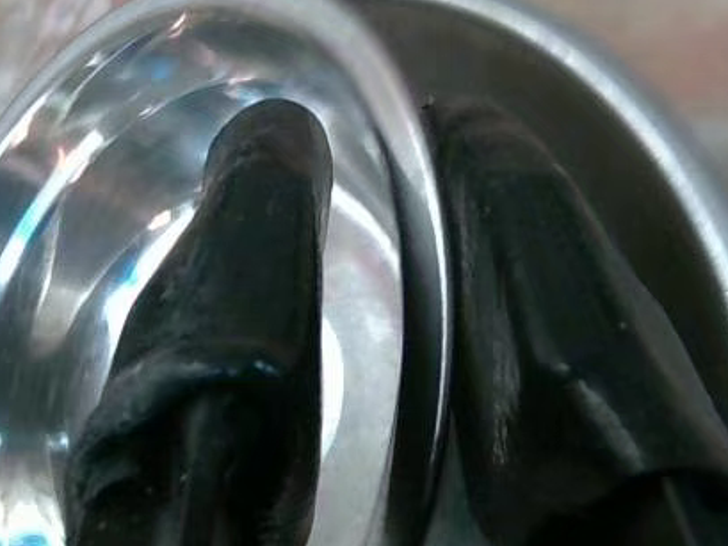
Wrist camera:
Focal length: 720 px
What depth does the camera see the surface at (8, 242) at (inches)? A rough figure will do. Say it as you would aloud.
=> Seven inches.
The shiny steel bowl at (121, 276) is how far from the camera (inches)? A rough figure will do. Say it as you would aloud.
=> Seven inches.
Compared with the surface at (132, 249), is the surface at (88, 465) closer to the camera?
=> Yes.
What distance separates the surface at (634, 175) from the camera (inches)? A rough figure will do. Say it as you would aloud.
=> Five inches.
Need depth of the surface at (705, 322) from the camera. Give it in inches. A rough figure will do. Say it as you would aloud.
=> Four inches.
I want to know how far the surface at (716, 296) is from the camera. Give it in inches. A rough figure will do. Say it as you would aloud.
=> Four inches.
